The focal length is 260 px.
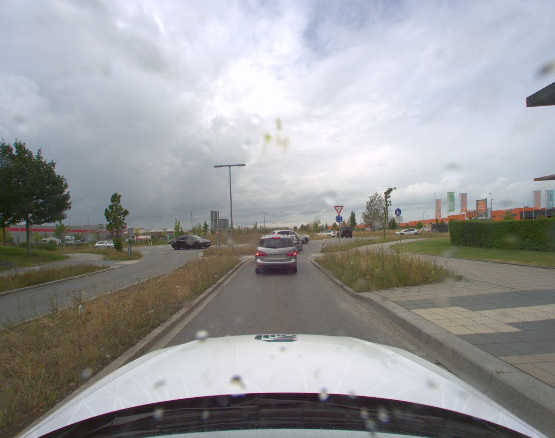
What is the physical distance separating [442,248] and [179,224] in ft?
220

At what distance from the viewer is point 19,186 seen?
55.8ft

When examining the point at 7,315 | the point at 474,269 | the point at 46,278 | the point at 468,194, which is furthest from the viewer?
the point at 468,194

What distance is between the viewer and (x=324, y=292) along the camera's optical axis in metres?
6.92

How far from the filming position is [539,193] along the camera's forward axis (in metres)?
62.6

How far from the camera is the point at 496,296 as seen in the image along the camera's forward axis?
4.90m

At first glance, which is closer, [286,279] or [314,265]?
[286,279]

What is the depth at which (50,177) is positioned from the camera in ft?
62.3

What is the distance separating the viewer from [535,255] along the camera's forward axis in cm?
1025

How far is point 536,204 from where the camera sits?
2468 inches

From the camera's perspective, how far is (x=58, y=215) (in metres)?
18.8

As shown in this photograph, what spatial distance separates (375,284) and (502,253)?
8.66 m

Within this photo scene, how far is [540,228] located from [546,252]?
1.19 metres

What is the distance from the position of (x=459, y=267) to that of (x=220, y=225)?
1715 centimetres

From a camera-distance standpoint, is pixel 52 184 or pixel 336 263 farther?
pixel 52 184

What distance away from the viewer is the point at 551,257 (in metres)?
9.23

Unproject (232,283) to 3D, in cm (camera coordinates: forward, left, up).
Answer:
(837, 150, -213)

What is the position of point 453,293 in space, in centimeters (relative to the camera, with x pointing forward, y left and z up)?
(540, -371, -157)

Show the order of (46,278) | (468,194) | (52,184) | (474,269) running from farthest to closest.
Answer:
1. (468,194)
2. (52,184)
3. (46,278)
4. (474,269)

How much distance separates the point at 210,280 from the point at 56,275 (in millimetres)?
8154

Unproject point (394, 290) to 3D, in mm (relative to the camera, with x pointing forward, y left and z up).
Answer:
(6168, -2839, -1720)

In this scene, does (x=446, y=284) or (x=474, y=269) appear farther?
(x=474, y=269)

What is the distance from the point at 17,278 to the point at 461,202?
7259cm
